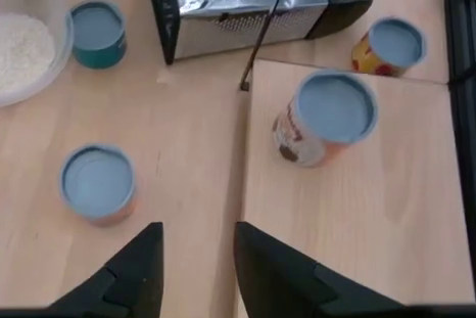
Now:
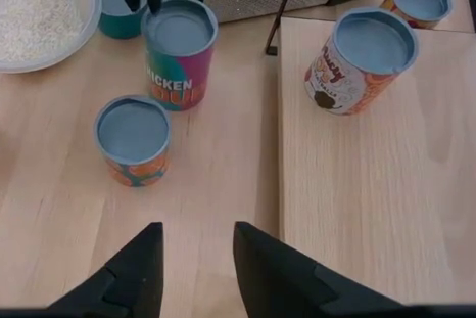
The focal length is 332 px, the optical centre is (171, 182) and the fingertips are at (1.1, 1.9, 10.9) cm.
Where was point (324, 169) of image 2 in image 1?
[283, 223]
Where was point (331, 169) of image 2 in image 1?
[290, 223]
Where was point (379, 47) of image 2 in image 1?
[340, 111]
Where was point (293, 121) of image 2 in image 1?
[259, 168]
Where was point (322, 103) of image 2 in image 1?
[287, 155]
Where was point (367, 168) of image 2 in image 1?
[324, 224]
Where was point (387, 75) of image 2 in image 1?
[344, 143]
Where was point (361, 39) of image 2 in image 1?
[324, 101]
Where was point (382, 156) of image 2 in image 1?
[340, 213]
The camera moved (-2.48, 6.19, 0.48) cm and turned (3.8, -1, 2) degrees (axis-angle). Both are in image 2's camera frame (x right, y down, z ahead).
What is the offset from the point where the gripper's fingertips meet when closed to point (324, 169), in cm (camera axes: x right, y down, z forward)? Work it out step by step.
In image 1: (283, 223)
Lens distortion: small
Corrected for the turn = (283, 223) rotated by (-3.8, 1, -2) degrees = (292, 242)
Shift in y = 242 - 169 = 73 px
Pixels from centre = 242 - 182 = 60 px
Depth = (focal length * move down - pixels from centre * move ahead) / shift = (332 * 6.19 - 60 * 0.48) / 73 = (2055.08 - 28.8) / 73 = 2026.28 / 73 = 27.8 cm
Right of the camera = (x - centre x) * depth / focal length = (324 - 171) * 27.8 / 332 = 12.8 cm
Down from the camera = (y - centre y) * depth / focal length = (169 - 182) * 27.8 / 332 = -1.1 cm
From the fingertips = (right, down, depth) - fingertips = (12.8, -1.1, 27.8) - (1.1, 1.9, 10.9) = (11.7, -3.0, 16.9) cm
Between the fingers? no
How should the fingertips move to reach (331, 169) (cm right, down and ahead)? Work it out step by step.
In image 1: (290, 223)
Lens distortion: small
Corrected for the turn = (290, 223) rotated by (-3.8, 1, -2) degrees = (300, 242)
Shift in y = 242 - 169 = 73 px
Pixels from centre = 242 - 182 = 60 px
Depth = (focal length * move down - pixels from centre * move ahead) / shift = (332 * 6.19 - 60 * 0.48) / 73 = (2055.08 - 28.8) / 73 = 2026.28 / 73 = 27.8 cm
Right of the camera = (x - centre x) * depth / focal length = (331 - 171) * 27.8 / 332 = 13.4 cm
Down from the camera = (y - centre y) * depth / focal length = (169 - 182) * 27.8 / 332 = -1.1 cm
From the fingertips = (right, down, depth) - fingertips = (13.4, -1.1, 27.8) - (1.1, 1.9, 10.9) = (12.3, -3.0, 16.9) cm
Between the fingers? no
